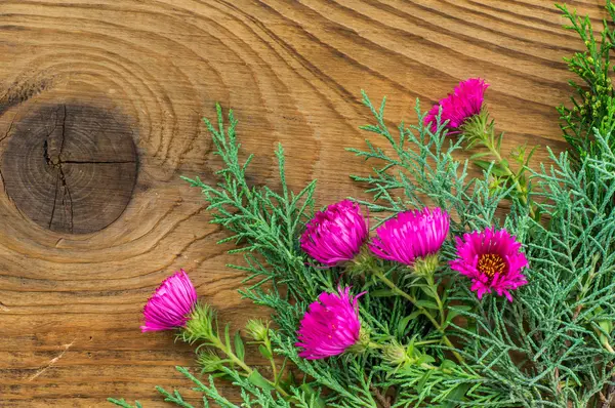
1. Report the depth value at the pink flower head at pixel x=411, y=235. Round it.
Somewhere near 40 centimeters.
2. How much distance separates the camera from the flower stem at pixel x=489, y=141? Round it.
The depth is 45 centimeters.
3. What is the depth value of the green stem at pixel x=505, y=167? Round it.
It's 44 centimeters away.
4. Guess the length of the pink flower head at pixel x=411, y=235. Round it.
Roughly 3 centimeters at its longest.
